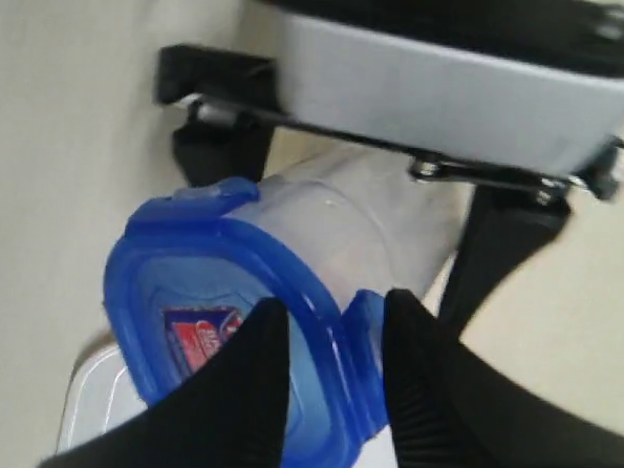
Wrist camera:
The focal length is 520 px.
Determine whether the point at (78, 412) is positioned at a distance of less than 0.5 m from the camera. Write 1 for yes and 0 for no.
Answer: 1
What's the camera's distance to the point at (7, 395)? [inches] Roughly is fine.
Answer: 11 in
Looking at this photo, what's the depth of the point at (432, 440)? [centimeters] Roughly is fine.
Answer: 8 cm
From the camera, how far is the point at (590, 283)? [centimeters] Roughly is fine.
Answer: 38 cm
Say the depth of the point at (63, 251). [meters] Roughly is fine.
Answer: 0.26 m
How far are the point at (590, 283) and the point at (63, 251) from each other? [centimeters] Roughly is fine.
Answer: 35 cm
